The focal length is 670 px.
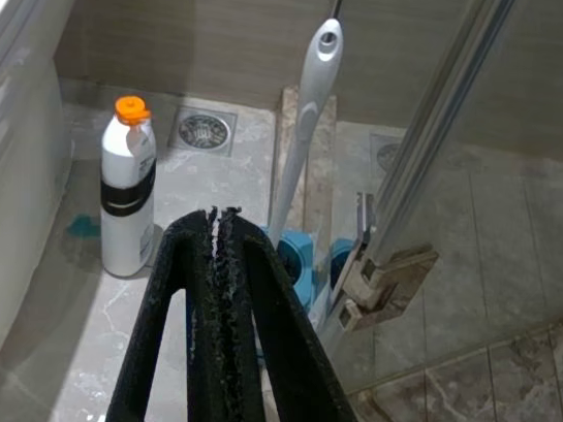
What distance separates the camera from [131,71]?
103.1cm

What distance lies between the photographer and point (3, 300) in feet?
2.331

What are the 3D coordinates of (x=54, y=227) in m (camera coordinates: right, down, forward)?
(-0.308, 0.021, 0.867)

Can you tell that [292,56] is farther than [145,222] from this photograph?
Yes

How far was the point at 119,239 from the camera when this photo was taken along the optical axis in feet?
2.545

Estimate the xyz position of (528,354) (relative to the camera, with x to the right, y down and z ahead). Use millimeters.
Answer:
(287, 173, 846)

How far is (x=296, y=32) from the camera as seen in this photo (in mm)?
993

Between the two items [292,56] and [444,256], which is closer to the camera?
[444,256]

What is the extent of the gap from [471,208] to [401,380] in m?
0.343

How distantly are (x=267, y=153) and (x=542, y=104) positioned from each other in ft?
2.020

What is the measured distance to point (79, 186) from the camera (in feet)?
2.975

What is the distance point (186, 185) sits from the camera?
95.2 centimetres

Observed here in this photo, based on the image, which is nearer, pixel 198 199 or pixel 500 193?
pixel 500 193

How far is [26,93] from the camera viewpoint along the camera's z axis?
0.521 metres

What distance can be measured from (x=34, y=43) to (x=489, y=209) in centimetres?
37.2

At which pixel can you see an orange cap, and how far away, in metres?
(131, 110), 0.670 metres

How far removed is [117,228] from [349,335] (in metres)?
0.306

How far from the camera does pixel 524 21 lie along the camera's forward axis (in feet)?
1.201
